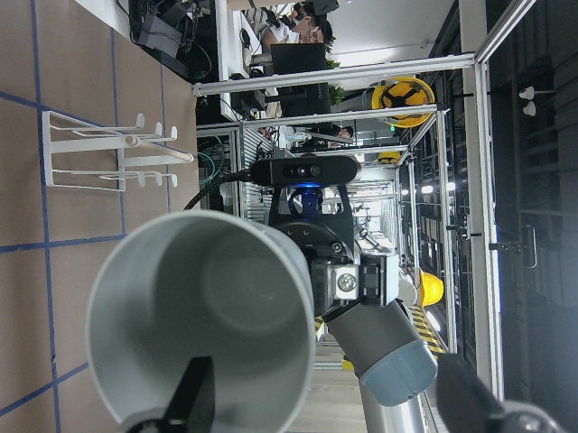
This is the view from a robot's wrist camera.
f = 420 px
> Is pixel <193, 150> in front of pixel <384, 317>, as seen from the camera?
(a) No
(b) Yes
(a) No
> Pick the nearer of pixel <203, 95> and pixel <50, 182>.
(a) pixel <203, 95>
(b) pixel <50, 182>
(b) pixel <50, 182>
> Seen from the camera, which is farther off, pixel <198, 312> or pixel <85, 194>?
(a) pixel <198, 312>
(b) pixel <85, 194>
(b) pixel <85, 194>
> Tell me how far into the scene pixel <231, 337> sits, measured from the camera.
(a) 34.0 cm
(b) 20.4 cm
(b) 20.4 cm
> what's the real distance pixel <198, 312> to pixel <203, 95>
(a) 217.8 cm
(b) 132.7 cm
(b) 132.7 cm
